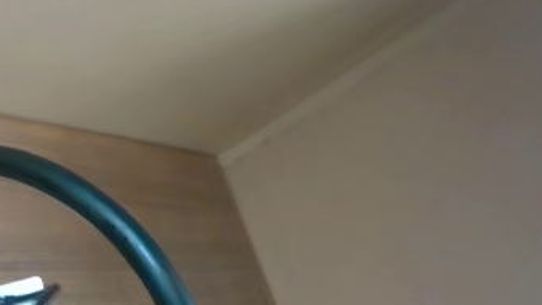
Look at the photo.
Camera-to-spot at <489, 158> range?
34.8 in

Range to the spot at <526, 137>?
34.0 in

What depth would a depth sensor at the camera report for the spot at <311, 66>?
38.0 in

